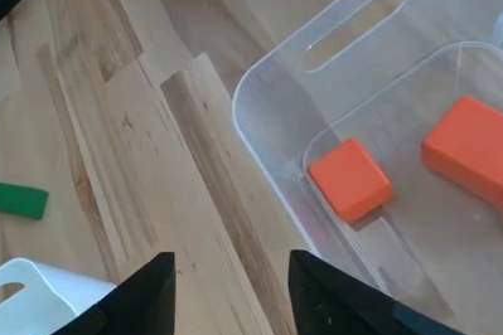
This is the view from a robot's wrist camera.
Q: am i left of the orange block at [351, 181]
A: yes
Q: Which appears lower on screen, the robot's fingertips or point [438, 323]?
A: point [438, 323]
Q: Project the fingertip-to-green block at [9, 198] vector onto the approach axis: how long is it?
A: around 9.6 inches
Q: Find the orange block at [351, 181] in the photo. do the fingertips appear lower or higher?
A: lower
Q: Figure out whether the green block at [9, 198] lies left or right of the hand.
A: left
